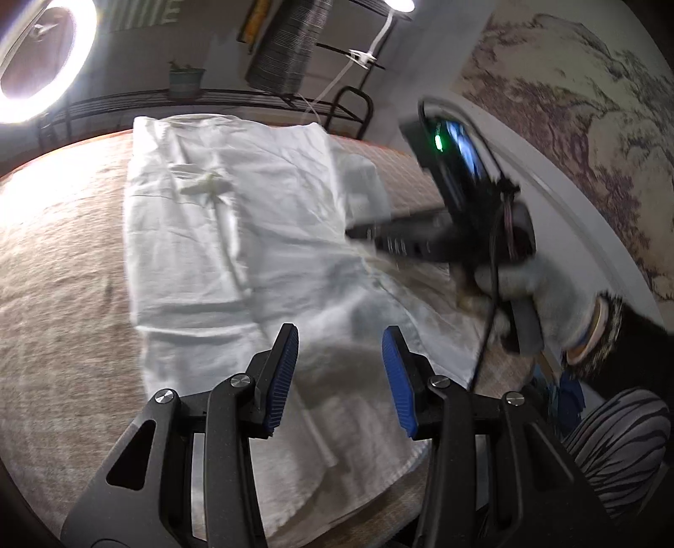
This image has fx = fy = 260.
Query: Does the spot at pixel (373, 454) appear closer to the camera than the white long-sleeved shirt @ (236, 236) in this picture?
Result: Yes
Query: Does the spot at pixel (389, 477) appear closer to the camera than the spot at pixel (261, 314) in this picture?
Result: Yes
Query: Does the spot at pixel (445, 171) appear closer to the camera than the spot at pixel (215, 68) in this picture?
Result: Yes
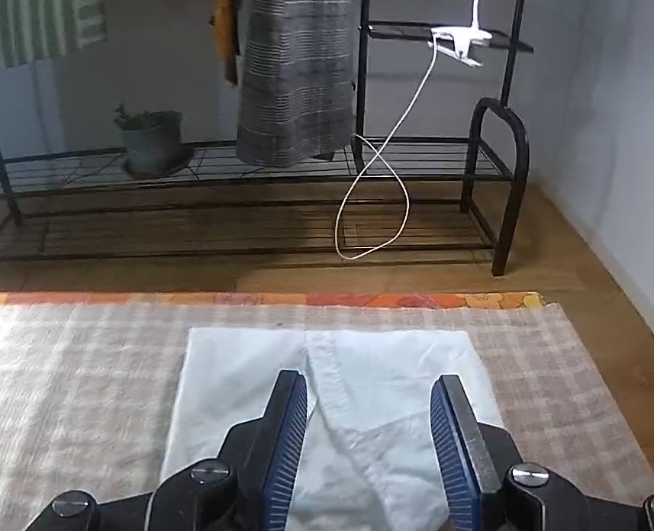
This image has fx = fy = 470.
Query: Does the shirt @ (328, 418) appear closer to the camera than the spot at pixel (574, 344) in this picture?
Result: Yes
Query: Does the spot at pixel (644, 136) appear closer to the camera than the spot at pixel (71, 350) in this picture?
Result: No
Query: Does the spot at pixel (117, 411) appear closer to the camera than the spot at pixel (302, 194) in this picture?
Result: Yes
